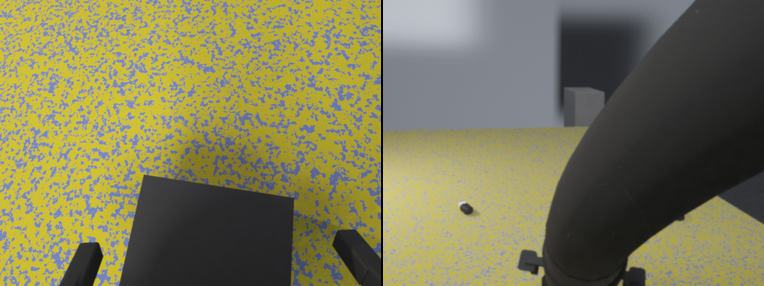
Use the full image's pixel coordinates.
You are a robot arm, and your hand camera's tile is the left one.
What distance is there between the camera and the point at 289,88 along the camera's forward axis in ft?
0.55

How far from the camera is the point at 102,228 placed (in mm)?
155

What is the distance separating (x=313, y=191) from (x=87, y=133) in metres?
0.17

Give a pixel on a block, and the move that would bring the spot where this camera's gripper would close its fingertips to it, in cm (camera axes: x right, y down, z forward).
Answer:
(208, 236), offset (-0.5, -0.8, -1.3)

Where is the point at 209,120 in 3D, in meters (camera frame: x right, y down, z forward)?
(0.014, -0.017, 0.169)

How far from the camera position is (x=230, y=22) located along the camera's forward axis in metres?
0.19

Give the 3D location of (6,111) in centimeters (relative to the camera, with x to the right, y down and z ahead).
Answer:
(-15.7, -2.7, 19.3)

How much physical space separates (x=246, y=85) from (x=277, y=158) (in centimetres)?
5.9

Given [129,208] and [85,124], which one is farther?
[85,124]

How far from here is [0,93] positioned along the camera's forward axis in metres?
0.20

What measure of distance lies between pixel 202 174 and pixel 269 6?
0.15 metres

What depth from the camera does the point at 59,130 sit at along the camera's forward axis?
0.18m

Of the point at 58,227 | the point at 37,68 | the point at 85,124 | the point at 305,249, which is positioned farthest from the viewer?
the point at 37,68

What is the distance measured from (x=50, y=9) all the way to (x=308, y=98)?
0.827 feet

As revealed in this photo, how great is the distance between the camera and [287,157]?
0.506 feet

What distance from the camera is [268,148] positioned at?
0.16 m

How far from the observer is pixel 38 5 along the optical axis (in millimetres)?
227

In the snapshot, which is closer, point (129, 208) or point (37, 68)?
point (129, 208)
